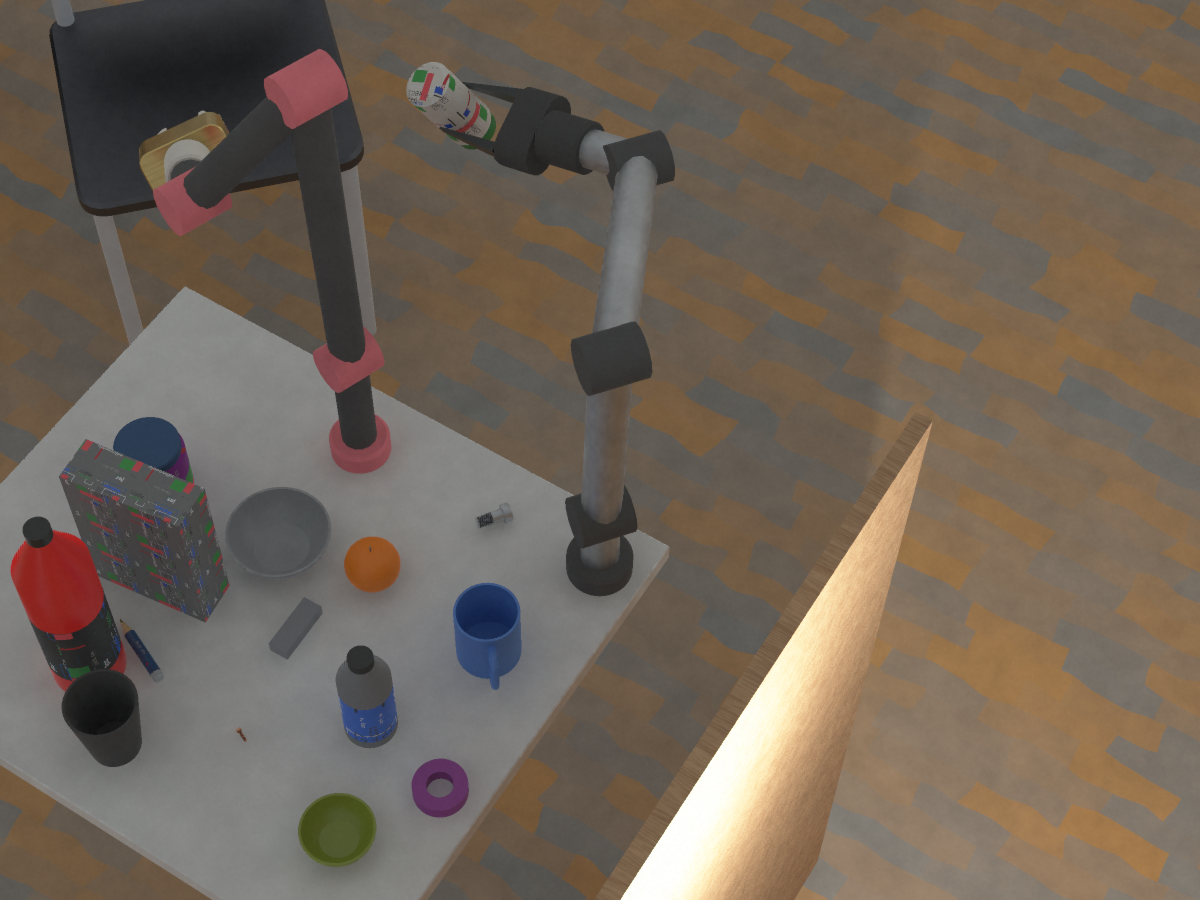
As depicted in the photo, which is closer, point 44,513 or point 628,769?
point 44,513

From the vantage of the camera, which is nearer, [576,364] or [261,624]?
[576,364]

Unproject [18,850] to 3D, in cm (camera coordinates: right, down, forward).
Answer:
(-85.1, 58.6, 311.4)

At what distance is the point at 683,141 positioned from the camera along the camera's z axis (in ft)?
12.779

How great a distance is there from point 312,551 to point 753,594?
964 mm

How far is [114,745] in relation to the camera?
7.898 feet

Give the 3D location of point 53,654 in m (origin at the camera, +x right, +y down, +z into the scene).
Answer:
(-0.625, 0.234, 2.436)

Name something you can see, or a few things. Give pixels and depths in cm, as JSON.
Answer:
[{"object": "bolt", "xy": [495, 516], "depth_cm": 264.2}]

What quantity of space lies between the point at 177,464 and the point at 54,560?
1.054 ft

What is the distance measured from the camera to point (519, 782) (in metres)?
3.187

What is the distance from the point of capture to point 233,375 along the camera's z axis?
9.112 feet

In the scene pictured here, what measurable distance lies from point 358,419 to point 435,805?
0.495 metres

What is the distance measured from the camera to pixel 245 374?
277.8 centimetres

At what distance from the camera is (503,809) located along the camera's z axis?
3162 millimetres

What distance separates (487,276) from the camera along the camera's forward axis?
371.5 centimetres

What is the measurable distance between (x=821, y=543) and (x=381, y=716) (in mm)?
1175

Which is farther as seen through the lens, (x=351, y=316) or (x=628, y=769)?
(x=628, y=769)

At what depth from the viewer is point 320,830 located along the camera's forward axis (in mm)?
2424
